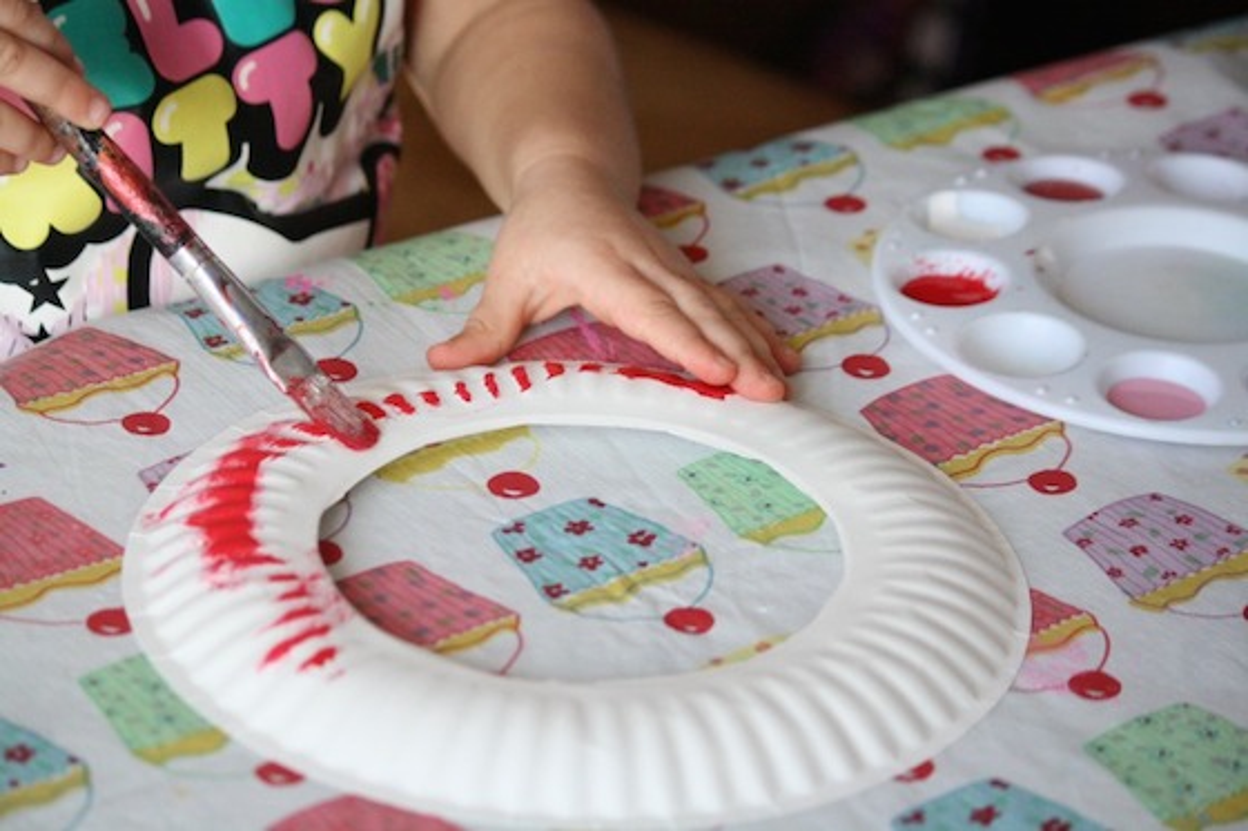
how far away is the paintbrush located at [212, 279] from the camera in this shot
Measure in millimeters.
About 705 mm.
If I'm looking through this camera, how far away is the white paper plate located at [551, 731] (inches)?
About 23.7 in.
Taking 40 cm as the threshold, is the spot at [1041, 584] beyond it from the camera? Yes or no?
Yes.
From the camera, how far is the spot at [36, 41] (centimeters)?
About 68.6 cm.
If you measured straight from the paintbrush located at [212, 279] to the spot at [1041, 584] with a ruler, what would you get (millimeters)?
About 238 mm.
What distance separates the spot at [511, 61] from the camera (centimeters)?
About 89.7 cm.
